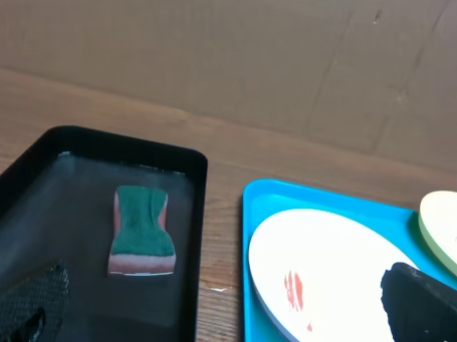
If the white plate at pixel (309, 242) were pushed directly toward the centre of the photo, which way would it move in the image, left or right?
left
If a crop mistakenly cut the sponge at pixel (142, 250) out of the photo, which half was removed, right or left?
left
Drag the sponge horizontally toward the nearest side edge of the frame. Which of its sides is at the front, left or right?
left
